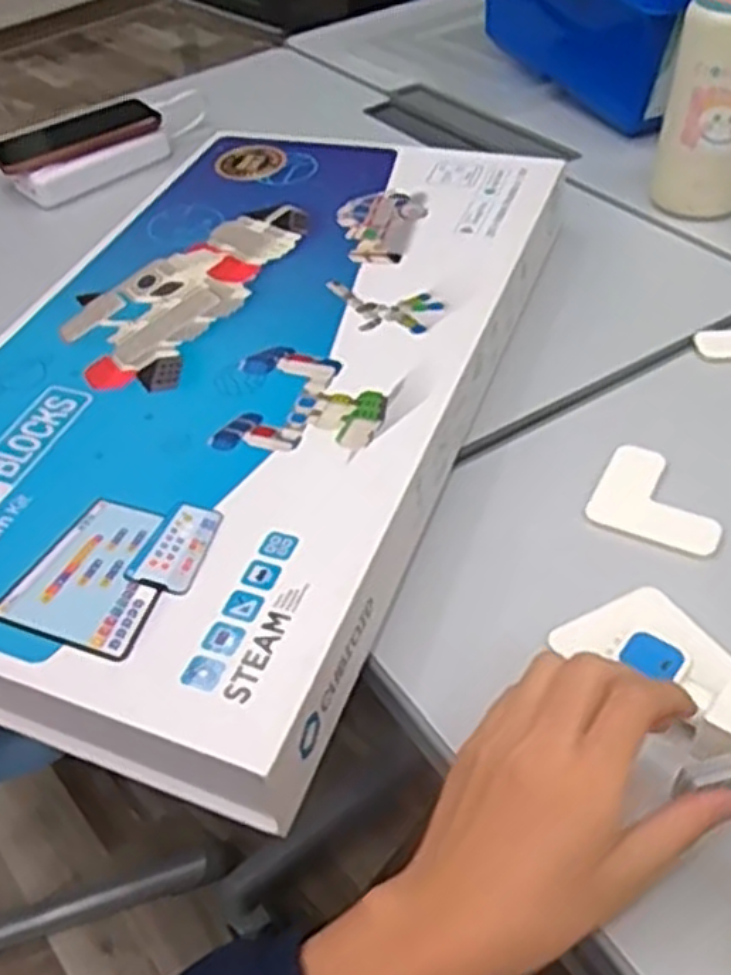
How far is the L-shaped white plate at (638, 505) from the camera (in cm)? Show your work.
Opposite edges: (593, 490), (723, 532)
Real size ≈ 7.6 cm
Size in pixels = √((723 - 593)² + (532 - 490)²) = 137 px
Focal length ≈ 920 px
Depth = focal length × real size / size in pixels = 920 × 7.6 / 137 = 51.0 cm
